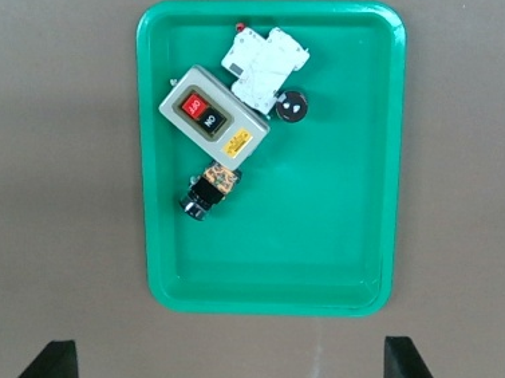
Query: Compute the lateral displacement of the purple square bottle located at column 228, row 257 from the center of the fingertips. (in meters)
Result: not in this picture
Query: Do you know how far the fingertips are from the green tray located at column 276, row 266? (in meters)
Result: approximately 0.426 meters
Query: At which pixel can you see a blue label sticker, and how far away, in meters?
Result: not found
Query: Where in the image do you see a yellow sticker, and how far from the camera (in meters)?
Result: column 235, row 141, 0.503 meters
